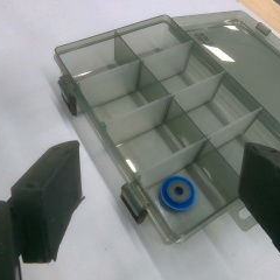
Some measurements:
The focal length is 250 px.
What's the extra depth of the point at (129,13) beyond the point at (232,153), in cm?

10

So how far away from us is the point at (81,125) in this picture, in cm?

24

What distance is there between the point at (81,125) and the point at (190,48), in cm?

14

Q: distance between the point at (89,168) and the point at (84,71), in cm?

10

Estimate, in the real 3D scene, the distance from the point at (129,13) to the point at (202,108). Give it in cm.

18

